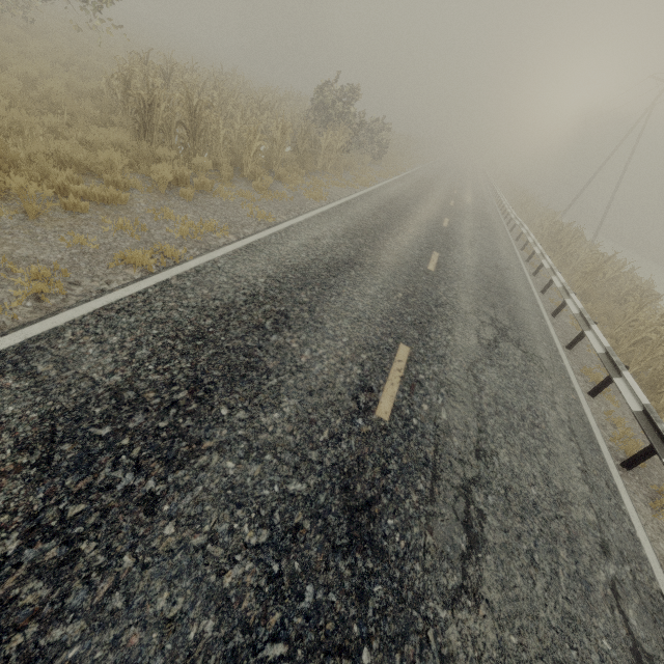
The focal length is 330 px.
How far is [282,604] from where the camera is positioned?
7.53 ft

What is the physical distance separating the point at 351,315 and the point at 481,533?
135 inches

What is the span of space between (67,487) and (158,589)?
100 cm

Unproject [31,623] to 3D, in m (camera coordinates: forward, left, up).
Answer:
(1.86, 1.68, -1.63)

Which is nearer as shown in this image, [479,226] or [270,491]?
[270,491]

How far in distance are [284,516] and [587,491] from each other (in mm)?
4183

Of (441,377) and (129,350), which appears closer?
(129,350)

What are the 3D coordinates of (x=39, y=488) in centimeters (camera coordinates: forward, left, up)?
(236, 207, -111)

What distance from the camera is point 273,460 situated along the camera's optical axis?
122 inches

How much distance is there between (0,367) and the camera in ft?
9.75

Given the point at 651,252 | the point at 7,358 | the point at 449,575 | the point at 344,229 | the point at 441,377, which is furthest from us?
the point at 651,252

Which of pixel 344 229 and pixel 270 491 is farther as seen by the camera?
pixel 344 229

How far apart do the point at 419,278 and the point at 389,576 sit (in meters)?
6.47

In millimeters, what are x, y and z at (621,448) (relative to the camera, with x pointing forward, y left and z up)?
(5691, -4971, -2001)

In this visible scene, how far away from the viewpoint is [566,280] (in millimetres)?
14578

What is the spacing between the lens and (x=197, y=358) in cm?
377

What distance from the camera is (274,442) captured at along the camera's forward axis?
3.25m

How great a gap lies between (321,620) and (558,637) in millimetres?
2144

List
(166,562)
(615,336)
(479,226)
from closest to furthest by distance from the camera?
(166,562) < (615,336) < (479,226)

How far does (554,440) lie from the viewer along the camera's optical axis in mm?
5000
